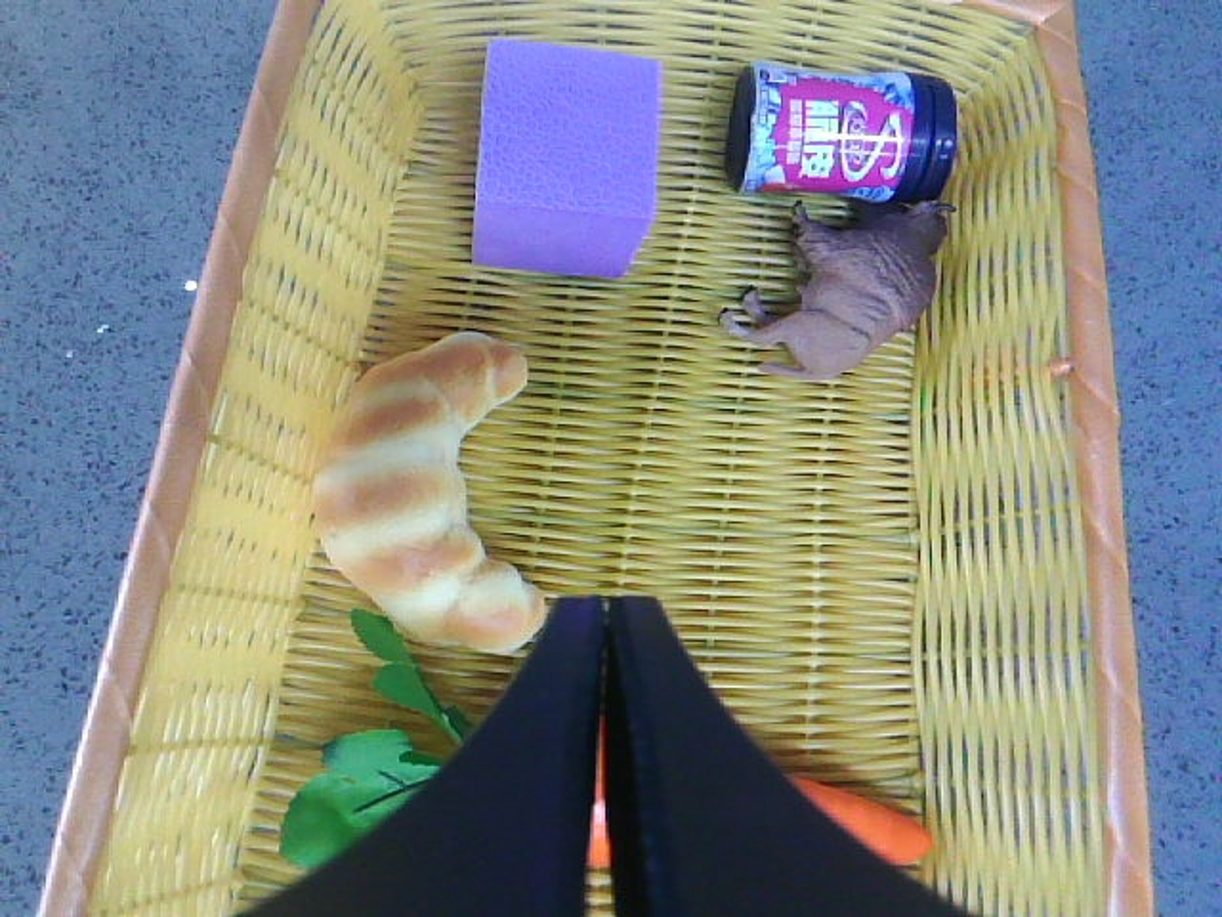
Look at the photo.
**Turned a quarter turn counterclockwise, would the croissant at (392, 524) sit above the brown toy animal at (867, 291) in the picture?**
no

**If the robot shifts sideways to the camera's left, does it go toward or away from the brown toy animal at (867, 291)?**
away from

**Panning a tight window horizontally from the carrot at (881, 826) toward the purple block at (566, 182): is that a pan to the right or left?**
left

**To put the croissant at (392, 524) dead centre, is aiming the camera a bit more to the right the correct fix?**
no

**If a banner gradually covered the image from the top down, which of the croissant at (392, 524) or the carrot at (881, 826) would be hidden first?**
the croissant

